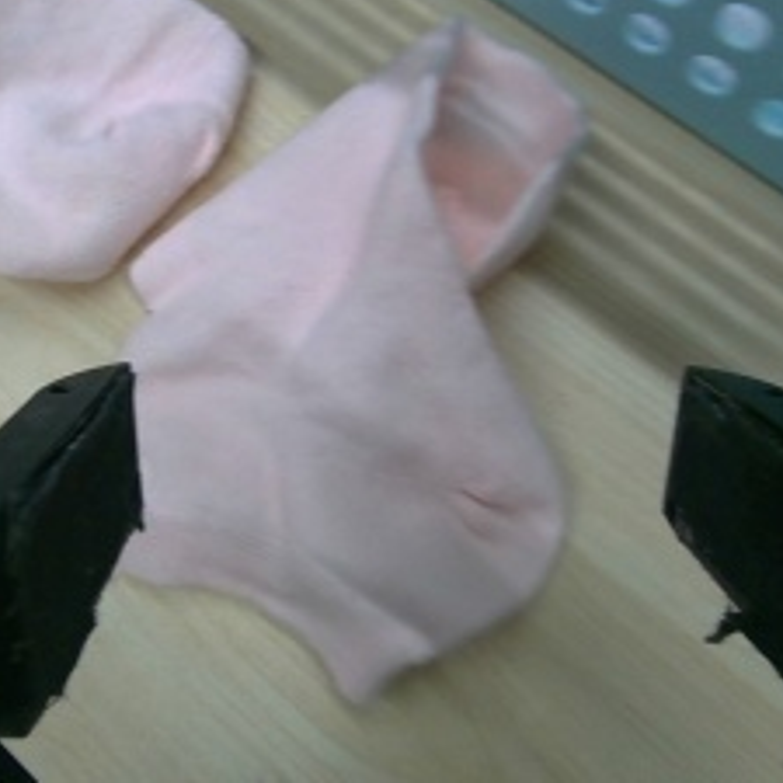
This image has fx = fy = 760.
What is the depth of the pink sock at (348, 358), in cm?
15.9
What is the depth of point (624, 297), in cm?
16.2
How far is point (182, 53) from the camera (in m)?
0.176
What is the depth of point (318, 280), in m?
0.167
